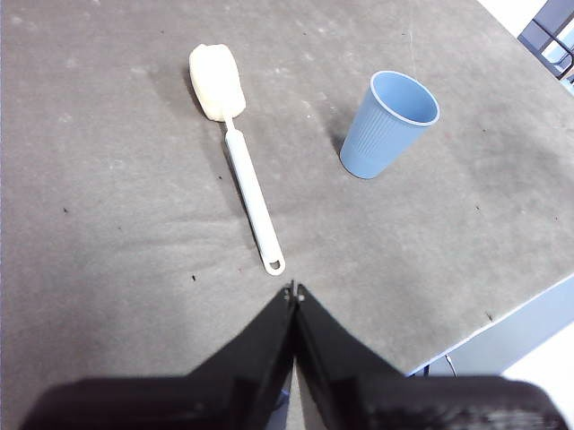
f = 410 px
Depth reading at the brush handle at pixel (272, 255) (inches)? -> ~15.1 inches
If the hand keeps moving straight where it points, how far until the fingertips are level with the ribbed blue cup (inches)? -> ~12.1 inches
How far do you have to raise or lower the gripper, in its own frame, to point straight at the ribbed blue cup (inches)? -> up 0.8 inches
Which side of the fingers is the brush handle on, and how far over (inches)? -> left 0.8 inches
